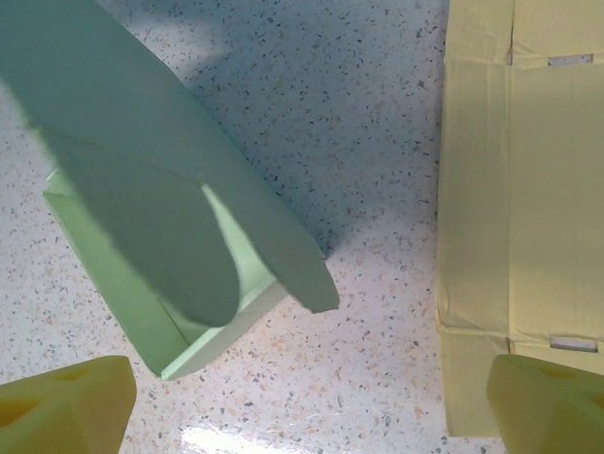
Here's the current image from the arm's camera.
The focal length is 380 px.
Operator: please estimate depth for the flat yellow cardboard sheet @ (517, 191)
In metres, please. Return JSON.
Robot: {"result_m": 0.192}
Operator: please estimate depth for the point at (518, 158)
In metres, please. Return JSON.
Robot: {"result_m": 0.194}
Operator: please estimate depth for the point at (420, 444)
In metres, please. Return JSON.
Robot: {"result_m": 0.190}
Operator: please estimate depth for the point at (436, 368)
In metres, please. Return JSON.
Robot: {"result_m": 0.194}
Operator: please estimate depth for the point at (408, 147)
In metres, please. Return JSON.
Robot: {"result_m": 0.215}
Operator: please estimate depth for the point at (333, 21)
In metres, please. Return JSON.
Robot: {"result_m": 0.240}
